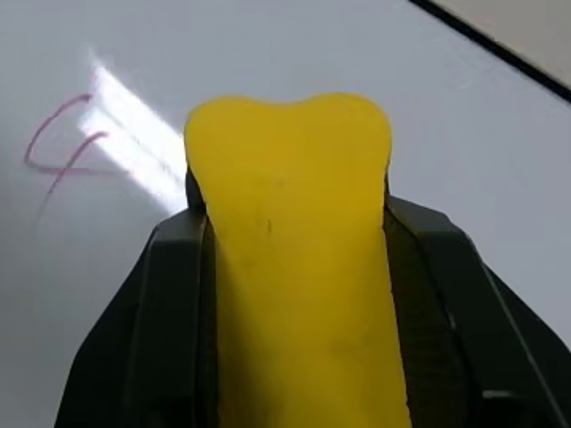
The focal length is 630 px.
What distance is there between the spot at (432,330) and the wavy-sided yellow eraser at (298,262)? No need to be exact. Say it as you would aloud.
twenty-four millimetres

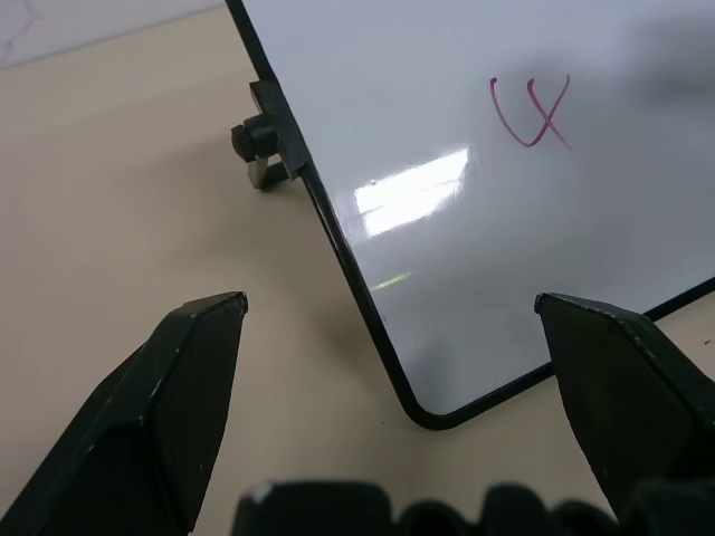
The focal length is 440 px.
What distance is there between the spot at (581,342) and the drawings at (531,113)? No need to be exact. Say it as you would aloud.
one hundred eight millimetres

